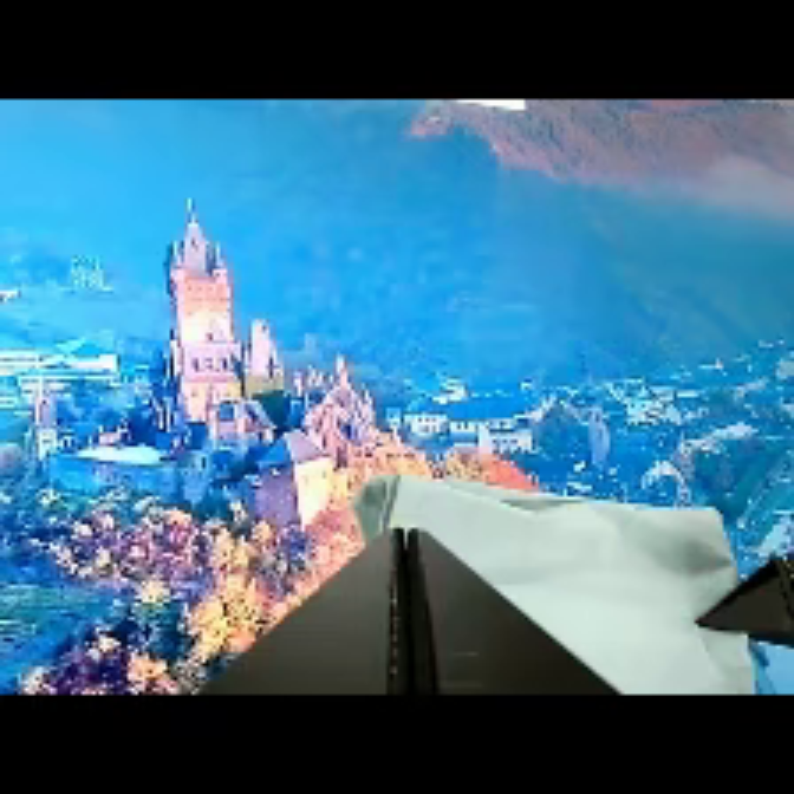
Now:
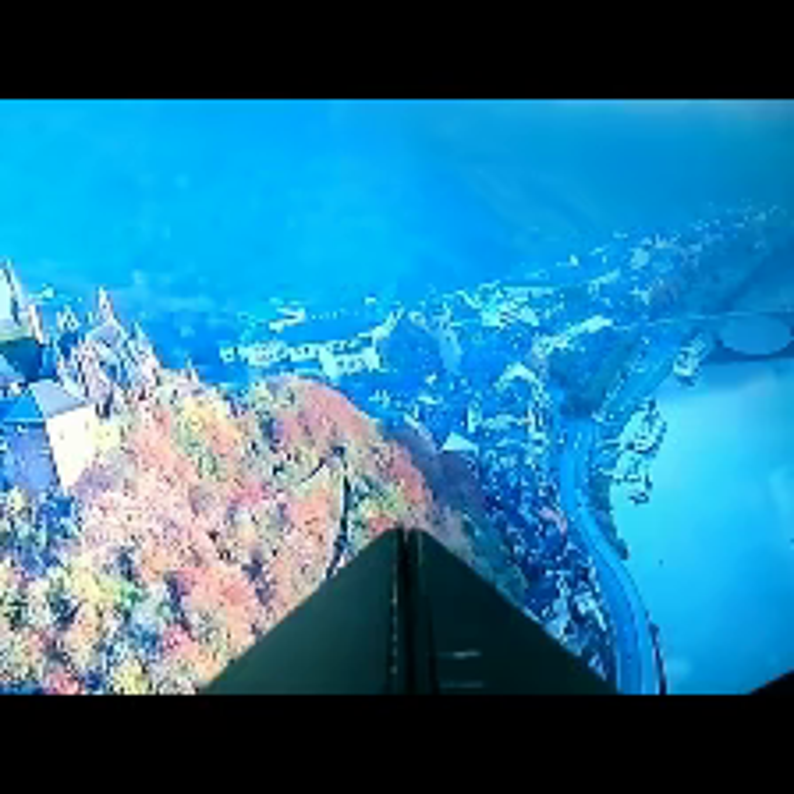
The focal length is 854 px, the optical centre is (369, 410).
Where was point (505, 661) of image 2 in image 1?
on the gripper
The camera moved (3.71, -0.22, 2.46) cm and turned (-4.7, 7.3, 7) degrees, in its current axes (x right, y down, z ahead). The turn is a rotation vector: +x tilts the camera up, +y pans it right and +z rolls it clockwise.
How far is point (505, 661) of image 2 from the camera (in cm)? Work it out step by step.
Same point in image 1: it moves with the camera, so can't triangulate
Estimated depth ≈ 12.0 cm
